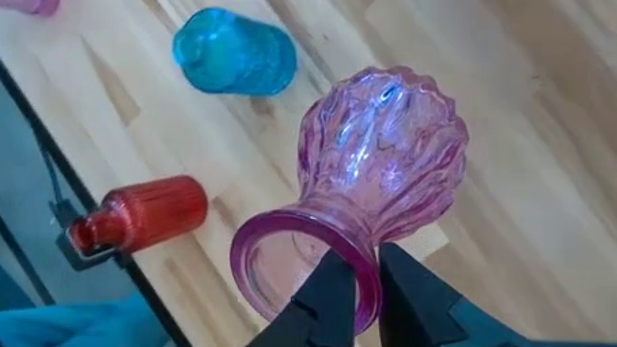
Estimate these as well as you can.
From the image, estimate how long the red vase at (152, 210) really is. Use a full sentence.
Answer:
The longest visible dimension of the red vase at (152, 210) is 128 mm.
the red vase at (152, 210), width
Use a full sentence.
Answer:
A grasp on the red vase at (152, 210) requires a jaw opening of about 56 mm.
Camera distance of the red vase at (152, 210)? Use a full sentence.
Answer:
The scene depth at the red vase at (152, 210) is 394 mm.
